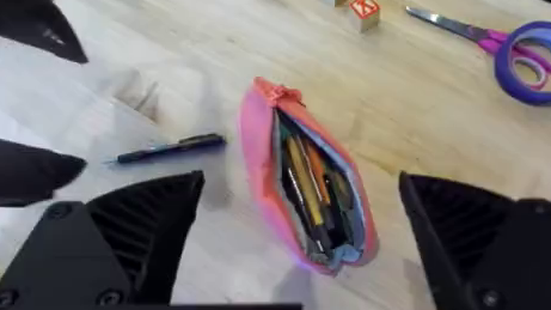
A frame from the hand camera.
Depth of the spot at (528, 16) from the viewer?
Options: 551 millimetres | 264 millimetres | 126 millimetres
551 millimetres
Need to know the nearer one: the spot at (191, 272) or the spot at (14, 72).
Options: the spot at (191, 272) | the spot at (14, 72)
the spot at (191, 272)
Where along the depth axis is the spot at (354, 247), counting from the camera?
Options: 279 millimetres | 179 millimetres | 115 millimetres | 434 millimetres
434 millimetres
At what distance from the camera does the spot at (8, 109) appear?
Options: 1019 millimetres | 586 millimetres
586 millimetres
What's the 3D distance the spot at (528, 16) to the spot at (354, 247)?
Options: 1408 millimetres | 742 millimetres | 391 millimetres
391 millimetres
How distant is the spot at (14, 72) from the spot at (132, 170)?
Options: 500 millimetres | 231 millimetres
231 millimetres
Depth reading at the spot at (132, 170)?
Options: 780 millimetres | 539 millimetres | 373 millimetres
539 millimetres
How far off is the spot at (500, 85) from whoever took this picture?
Options: 841 millimetres | 523 millimetres
523 millimetres
